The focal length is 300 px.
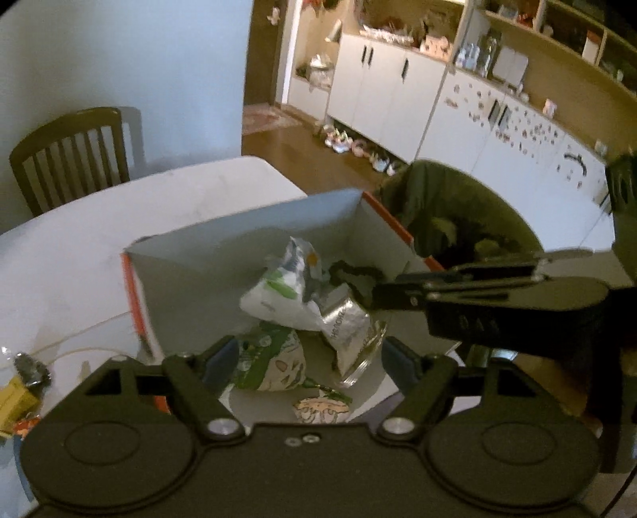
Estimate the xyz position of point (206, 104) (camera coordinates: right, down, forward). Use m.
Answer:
(-0.444, -0.699, 1.037)

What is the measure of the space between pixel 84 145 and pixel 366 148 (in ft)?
6.499

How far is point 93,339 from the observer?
27.1 cm

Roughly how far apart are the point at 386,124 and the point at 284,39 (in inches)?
57.82

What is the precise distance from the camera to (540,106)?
1199 millimetres

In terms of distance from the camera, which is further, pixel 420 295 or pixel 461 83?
pixel 461 83

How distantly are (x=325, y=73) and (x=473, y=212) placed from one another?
2.290 m

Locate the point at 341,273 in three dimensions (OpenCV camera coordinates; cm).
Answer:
(3.6, 0.0, 38.2)

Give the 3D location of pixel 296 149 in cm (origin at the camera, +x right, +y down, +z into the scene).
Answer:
(-13.8, -96.5, 218.6)

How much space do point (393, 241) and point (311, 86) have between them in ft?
8.590

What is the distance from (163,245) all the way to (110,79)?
991 millimetres

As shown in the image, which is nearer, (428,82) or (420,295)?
(420,295)

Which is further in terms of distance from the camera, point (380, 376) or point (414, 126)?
point (414, 126)

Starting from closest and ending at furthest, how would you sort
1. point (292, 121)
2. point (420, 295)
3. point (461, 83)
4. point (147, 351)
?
point (420, 295) → point (147, 351) → point (461, 83) → point (292, 121)

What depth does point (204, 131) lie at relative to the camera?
1125mm

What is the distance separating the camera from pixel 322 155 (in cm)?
217.6

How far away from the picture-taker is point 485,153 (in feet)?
4.689

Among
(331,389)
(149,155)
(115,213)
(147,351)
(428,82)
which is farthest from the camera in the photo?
(428,82)

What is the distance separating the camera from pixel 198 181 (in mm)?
488

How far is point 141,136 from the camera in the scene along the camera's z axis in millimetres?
950

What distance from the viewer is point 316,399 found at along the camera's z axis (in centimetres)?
25.4

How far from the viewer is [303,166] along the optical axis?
6.641ft

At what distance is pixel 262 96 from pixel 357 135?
1188mm
